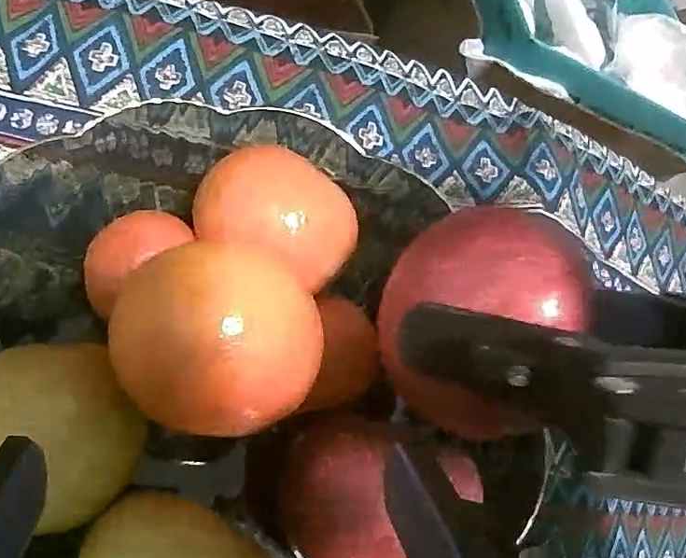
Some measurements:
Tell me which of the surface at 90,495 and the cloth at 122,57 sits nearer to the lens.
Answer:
The surface at 90,495 is in front.
